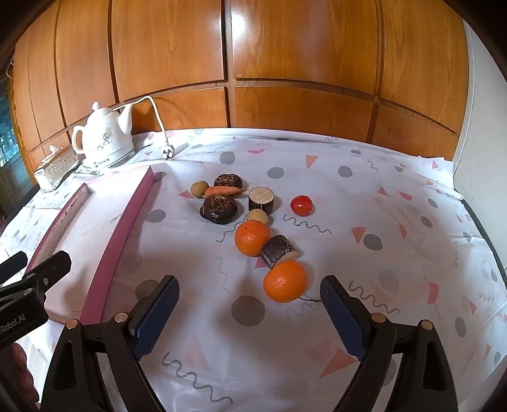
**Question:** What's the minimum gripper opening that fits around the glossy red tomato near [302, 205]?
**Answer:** 3.1 centimeters

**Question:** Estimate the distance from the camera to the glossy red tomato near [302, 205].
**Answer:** 25.5 centimeters

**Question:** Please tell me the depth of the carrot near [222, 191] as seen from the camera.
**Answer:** 27.2 centimeters

